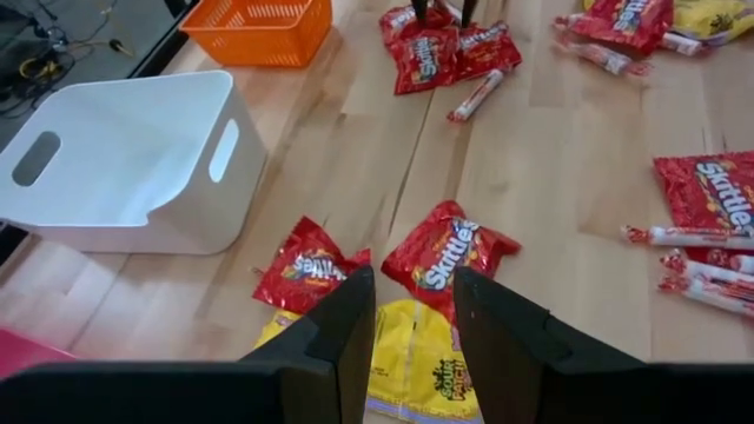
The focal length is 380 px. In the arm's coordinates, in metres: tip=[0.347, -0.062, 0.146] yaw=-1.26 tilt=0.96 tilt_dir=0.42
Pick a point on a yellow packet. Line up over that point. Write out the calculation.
Yellow packet: pixel (414, 365)
Going straight down, the gripper lands at: (434, 383)
Gap right in the image: about -0.011 m
Gap up in the image: about 0.010 m
Image right, in the arm's axes = (cos(yaw), sin(yaw)) = (cos(-1.26), sin(-1.26)) = (0.306, -0.952)
Image up, in the arm's axes = (-sin(yaw), cos(yaw)) = (0.952, 0.306)
Move = gap right * image right + gap up * image up = -0.011 * (0.306, -0.952) + 0.010 * (0.952, 0.306) = (0.006, 0.014) m
Goal = tip + move = (0.347, -0.062) + (0.006, 0.014) = (0.353, -0.048) m
Length of the move = sqrt(0.006^2 + 0.014^2) = 0.015 m
Already lined up (within 0.02 m)? 0.015 < 0.02, so yes
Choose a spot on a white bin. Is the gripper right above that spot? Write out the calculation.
White bin: pixel (118, 165)
Going straight down, the gripper lands at: (434, 383)
Gap right in the image: about -0.304 m
Gap up in the image: about 0.215 m
Image right, in the arm's axes = (cos(yaw), sin(yaw)) = (cos(-1.26), sin(-1.26)) = (0.306, -0.952)
Image up, in the arm's axes = (-sin(yaw), cos(yaw)) = (0.952, 0.306)
Move = gap right * image right + gap up * image up = -0.304 * (0.306, -0.952) + 0.215 * (0.952, 0.306) = (0.112, 0.355) m
Goal = tip + move = (0.347, -0.062) + (0.112, 0.355) = (0.459, 0.293) m
Length of the move = sqrt(0.112^2 + 0.355^2) = 0.372 m
Lined up (within 0.02 m)? 0.372 >= 0.02, so no
